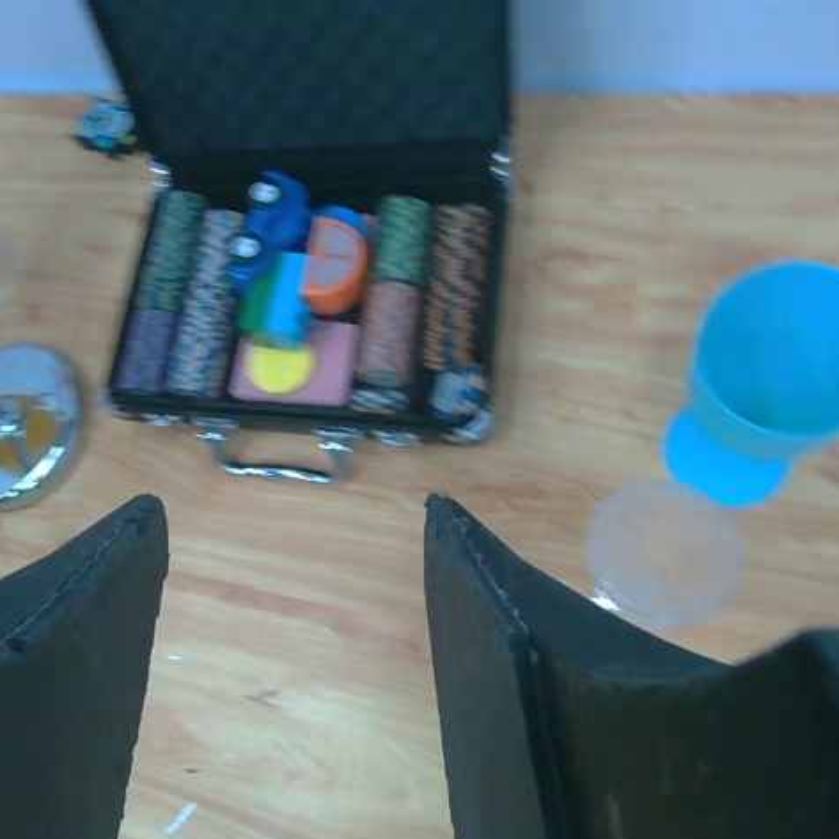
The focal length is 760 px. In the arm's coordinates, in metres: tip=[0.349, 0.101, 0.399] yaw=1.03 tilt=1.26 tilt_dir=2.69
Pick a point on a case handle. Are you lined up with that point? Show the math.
Case handle: pixel (217, 433)
Where the gripper would land if lowered vertically: (477, 652)
Offset right in the image ≈ -0.174 m
Offset up in the image ≈ 0.156 m
Image right, in the arm's axes = (cos(yaw), sin(yaw)) = (cos(1.03), sin(1.03)) = (0.515, 0.857)
Image up, in the arm's axes = (-sin(yaw), cos(yaw)) = (-0.857, 0.515)
Move = offset right * image right + offset up * image up = -0.174 * (0.515, 0.857) + 0.156 * (-0.857, 0.515) = (-0.223, -0.069) m
New position = tip + move = (0.349, 0.101) + (-0.223, -0.069) = (0.126, 0.032) m
Length of the move = sqrt((-0.223)^2 + (-0.069)^2) = 0.233 m
Lined up (within 0.02 m)? 0.233 >= 0.02, so no
